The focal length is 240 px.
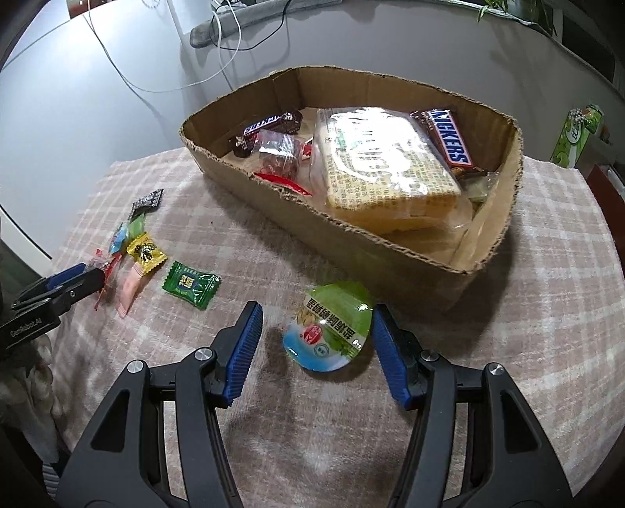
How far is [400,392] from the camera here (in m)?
0.064

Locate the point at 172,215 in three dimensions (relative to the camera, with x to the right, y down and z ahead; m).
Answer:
(-0.137, -0.030, 0.203)

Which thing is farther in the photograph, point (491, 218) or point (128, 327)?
point (128, 327)

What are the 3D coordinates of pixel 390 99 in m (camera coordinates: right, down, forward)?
(0.074, -0.141, 0.192)

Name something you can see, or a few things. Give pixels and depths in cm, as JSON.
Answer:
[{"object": "cracker pack", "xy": [387, 164], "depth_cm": 13.3}, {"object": "green-lidded round cup", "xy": [332, 330], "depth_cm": 10.8}]

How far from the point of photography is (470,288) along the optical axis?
0.124 meters

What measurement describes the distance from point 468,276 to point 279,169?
13.3cm

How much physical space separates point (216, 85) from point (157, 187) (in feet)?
1.690

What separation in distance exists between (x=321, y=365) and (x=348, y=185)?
93 millimetres

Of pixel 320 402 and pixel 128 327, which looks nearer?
pixel 320 402

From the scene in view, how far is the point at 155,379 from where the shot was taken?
2.37 inches

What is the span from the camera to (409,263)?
0.075 m

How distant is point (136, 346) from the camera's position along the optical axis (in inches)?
5.15

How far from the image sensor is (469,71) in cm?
36.1

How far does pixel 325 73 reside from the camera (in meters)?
0.216

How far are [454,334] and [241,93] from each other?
28.2 cm

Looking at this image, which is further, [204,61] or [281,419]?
[204,61]

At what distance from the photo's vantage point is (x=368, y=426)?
0.092 m
